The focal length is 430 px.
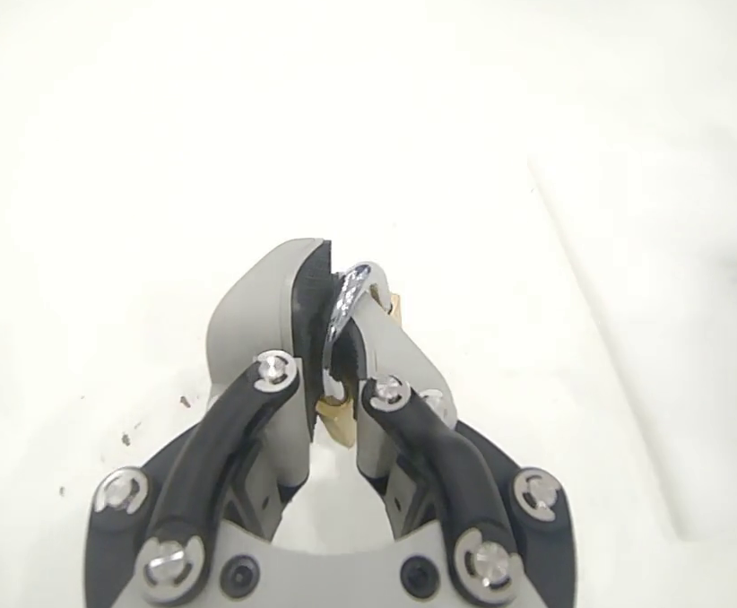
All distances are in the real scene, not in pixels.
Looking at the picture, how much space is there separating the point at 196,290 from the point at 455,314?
11.6 centimetres

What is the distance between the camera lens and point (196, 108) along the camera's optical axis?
0.723 feet

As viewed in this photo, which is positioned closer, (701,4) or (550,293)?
(550,293)

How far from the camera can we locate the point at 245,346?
9.8 centimetres

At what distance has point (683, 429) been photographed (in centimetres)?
19.9

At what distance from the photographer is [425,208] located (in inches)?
8.70

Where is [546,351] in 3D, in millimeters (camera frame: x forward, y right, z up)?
(202, 81, -21)

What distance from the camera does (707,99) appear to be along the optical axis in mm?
309

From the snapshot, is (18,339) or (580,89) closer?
(18,339)

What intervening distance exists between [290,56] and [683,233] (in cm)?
25.1

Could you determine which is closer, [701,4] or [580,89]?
[580,89]

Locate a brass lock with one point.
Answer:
(338, 425)

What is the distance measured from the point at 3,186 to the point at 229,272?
0.117 metres

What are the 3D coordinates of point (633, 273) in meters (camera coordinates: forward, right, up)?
(0.227, 0.137, 0.016)

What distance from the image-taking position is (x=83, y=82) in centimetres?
21.3

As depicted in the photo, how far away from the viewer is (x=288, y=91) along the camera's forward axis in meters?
0.237

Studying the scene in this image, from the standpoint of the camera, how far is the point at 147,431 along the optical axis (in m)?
0.157

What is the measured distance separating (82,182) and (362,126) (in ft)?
0.483
